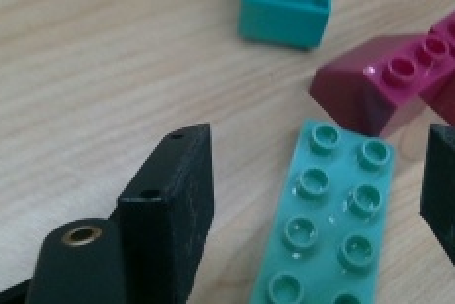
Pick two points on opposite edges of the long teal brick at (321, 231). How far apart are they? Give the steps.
Actual span ≈ 3.0 cm
Edge pixels: (276, 218), (381, 249)
Span in pixels = sqrt((381 - 276)^2 + (249 - 218)^2) = 109 px
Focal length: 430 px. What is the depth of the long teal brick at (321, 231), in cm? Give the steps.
Depth = focal length * actual span / span in pixels = 430 * 3.0 / 109 = 11.8 cm
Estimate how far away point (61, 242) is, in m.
0.07
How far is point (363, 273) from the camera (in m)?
0.12
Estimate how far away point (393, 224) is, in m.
0.14
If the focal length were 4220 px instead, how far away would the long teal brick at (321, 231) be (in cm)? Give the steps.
Depth = focal length * actual span / span in pixels = 4220 * 3.0 / 109 = 116.1 cm
